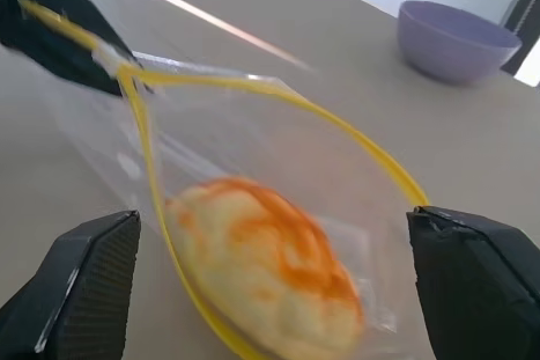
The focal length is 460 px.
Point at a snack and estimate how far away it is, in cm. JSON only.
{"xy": [256, 255], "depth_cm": 17.7}
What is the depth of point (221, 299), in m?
0.178
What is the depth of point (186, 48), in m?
0.423
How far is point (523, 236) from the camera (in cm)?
7.4
